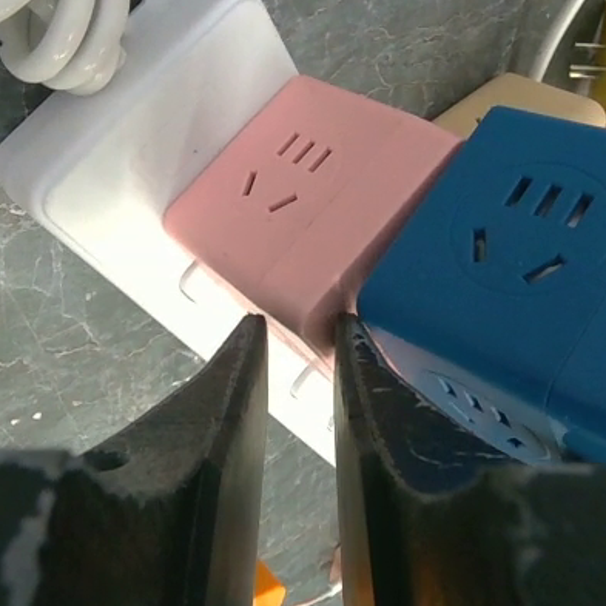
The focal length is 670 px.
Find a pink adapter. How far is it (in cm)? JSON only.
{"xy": [290, 213], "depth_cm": 15.7}
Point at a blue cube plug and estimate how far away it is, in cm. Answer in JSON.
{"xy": [563, 298], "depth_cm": 12.2}
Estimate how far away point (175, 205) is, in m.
0.172
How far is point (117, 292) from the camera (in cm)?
21.8
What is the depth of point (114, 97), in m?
0.154
